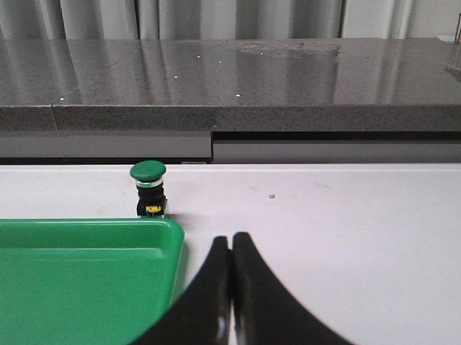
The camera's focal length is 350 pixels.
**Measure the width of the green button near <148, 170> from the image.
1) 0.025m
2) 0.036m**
2

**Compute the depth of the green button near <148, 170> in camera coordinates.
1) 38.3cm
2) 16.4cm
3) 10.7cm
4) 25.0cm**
1

